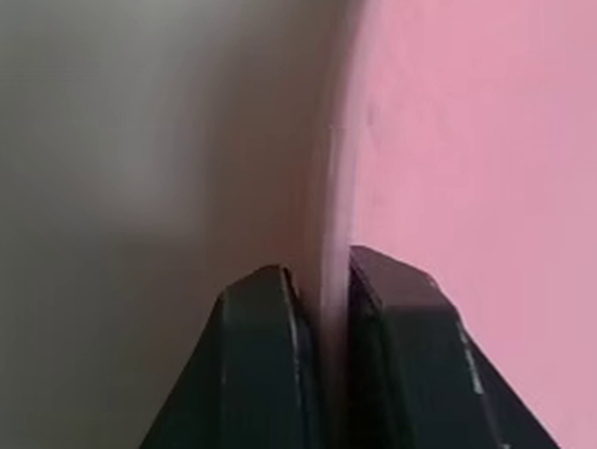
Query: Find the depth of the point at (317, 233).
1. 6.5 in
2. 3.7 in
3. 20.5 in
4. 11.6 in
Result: 2
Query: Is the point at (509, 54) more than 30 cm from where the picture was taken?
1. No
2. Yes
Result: 1
